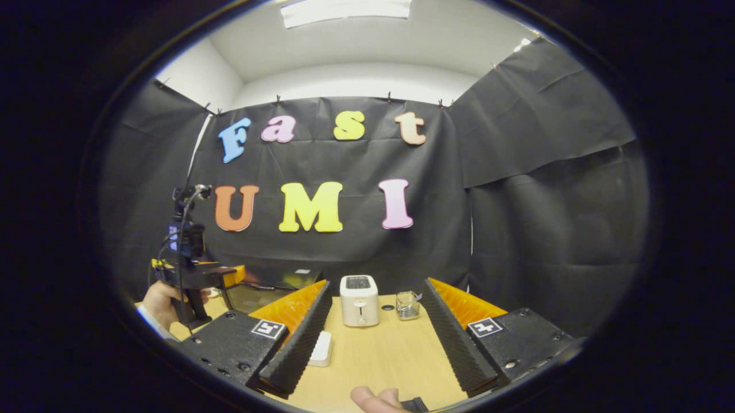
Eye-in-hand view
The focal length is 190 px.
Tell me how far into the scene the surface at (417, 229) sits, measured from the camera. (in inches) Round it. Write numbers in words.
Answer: forty inches
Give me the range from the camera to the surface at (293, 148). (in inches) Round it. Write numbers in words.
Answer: forty inches
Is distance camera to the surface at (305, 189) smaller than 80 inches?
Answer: yes
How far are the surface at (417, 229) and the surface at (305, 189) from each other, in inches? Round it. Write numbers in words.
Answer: twenty-seven inches
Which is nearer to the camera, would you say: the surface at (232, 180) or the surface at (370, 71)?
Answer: the surface at (232, 180)
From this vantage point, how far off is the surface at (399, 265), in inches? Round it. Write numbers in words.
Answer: thirty-eight inches
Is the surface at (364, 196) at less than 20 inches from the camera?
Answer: no
